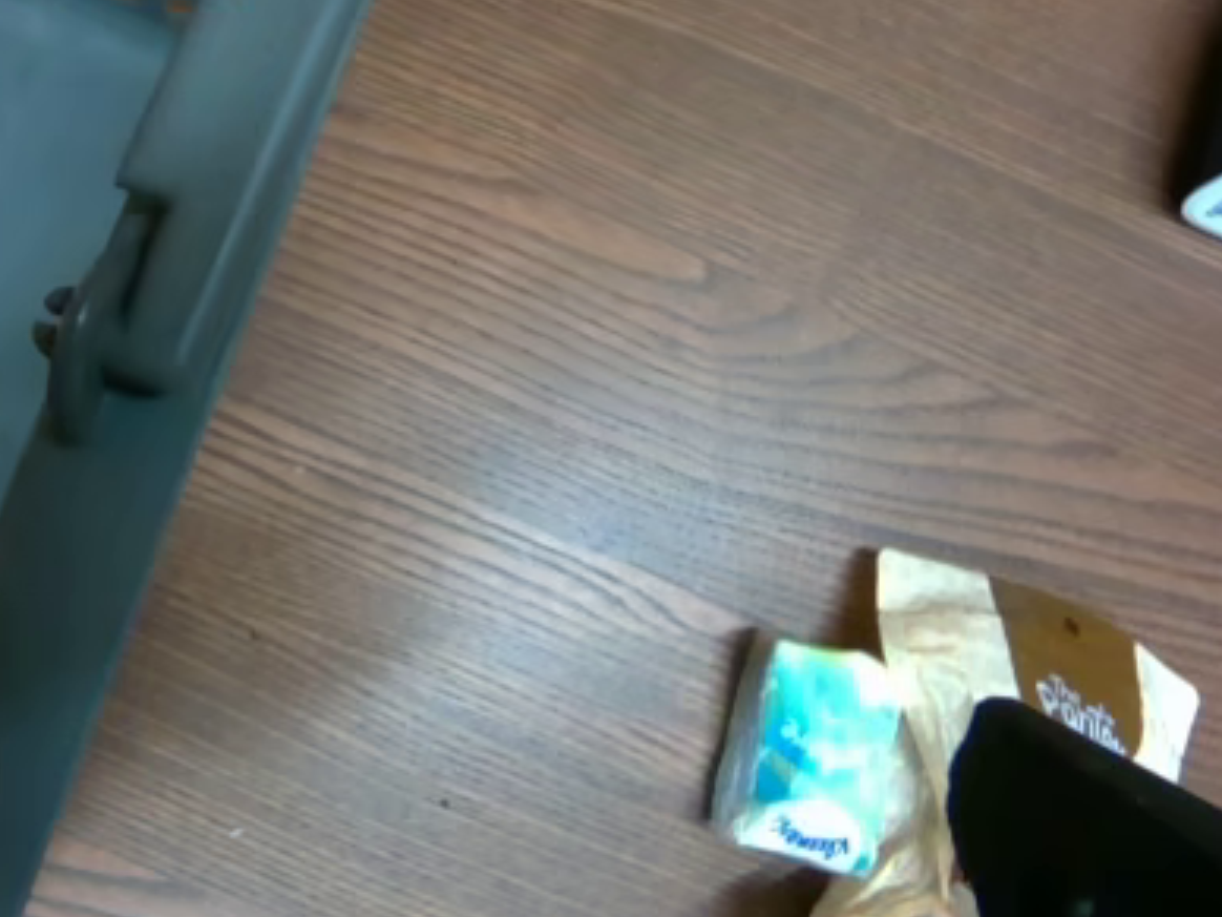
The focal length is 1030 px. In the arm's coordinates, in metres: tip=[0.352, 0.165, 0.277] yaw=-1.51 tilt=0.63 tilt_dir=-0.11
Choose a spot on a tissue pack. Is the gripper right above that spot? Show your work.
Tissue pack: pixel (817, 751)
Where the gripper would land: (358, 595)
Error right in the image: about 0.158 m
Error up in the image: about -0.051 m
Image right, in the arm's axes = (cos(yaw), sin(yaw)) = (cos(-1.51), sin(-1.51)) = (0.061, -0.998)
Image up, in the arm's axes = (-sin(yaw), cos(yaw)) = (0.998, 0.061)
Move = error right * image right + error up * image up = 0.158 * (0.061, -0.998) + (-0.051) * (0.998, 0.061) = (-0.041, -0.161) m
New position = tip + move = (0.352, 0.165) + (-0.041, -0.161) = (0.311, 0.004) m
Distance to move = sqrt((-0.041)^2 + (-0.161)^2) = 0.166 m
Lined up (within 0.02 m)? 0.166 >= 0.02, so no
